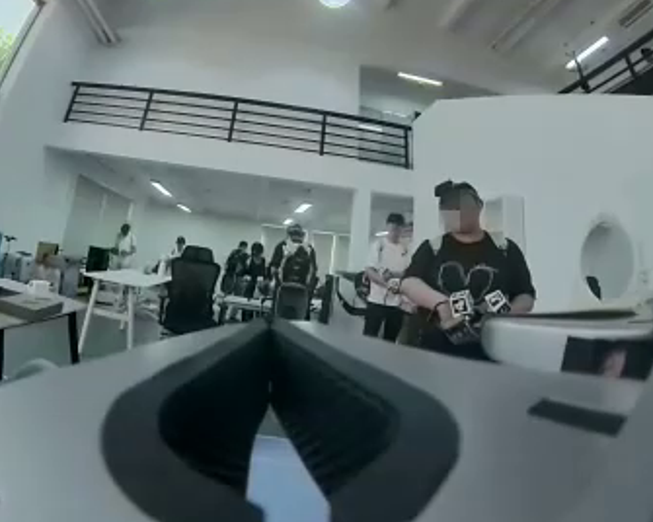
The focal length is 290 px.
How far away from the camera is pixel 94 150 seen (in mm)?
3321

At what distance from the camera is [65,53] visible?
106.74 inches

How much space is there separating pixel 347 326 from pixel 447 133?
110.52 inches

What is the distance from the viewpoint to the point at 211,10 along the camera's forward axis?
3735 mm

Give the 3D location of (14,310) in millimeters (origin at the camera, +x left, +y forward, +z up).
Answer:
(1128, 759, -281)

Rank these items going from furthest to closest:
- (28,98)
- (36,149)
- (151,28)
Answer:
(151,28) > (36,149) > (28,98)

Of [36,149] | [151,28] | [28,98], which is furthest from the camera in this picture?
[151,28]

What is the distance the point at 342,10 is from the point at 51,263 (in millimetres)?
7131

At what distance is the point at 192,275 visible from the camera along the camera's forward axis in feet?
8.988

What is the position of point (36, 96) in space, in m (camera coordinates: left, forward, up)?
(4.205, 2.494, 2.162)

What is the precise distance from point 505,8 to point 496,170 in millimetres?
4459

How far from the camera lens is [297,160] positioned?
13.590 ft

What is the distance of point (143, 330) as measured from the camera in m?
3.158

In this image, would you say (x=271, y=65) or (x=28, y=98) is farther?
(x=271, y=65)

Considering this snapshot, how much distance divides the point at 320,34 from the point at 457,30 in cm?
315.9

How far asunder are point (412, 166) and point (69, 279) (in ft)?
20.138

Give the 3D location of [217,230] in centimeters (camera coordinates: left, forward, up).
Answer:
(268.7, 696.4, 67.7)

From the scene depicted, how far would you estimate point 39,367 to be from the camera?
50.6cm

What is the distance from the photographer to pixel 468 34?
16.525 ft

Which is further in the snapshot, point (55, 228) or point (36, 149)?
point (55, 228)

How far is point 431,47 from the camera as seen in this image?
484.8cm

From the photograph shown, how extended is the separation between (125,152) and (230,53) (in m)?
2.497
